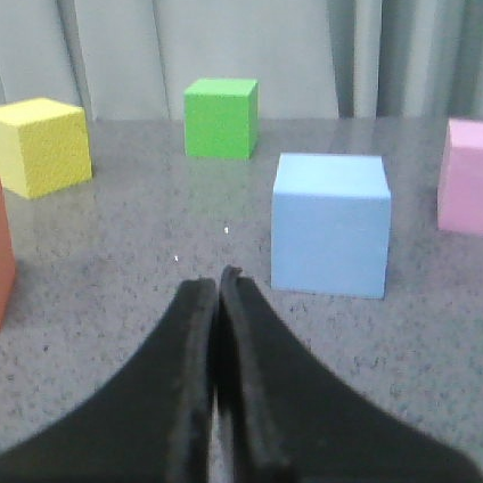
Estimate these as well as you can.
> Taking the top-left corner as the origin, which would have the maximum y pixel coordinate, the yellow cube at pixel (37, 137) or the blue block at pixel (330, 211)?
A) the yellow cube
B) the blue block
B
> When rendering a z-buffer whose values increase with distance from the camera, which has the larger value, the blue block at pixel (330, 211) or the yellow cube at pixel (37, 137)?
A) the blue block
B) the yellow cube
B
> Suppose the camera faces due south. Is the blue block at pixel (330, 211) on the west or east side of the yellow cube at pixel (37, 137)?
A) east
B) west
B
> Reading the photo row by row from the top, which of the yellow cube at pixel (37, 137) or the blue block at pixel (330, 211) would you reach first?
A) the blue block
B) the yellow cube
B
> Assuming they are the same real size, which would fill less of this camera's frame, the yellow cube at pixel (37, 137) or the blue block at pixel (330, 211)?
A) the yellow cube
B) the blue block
A
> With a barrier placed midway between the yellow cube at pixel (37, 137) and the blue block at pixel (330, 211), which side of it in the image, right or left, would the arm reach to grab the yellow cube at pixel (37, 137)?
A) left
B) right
A
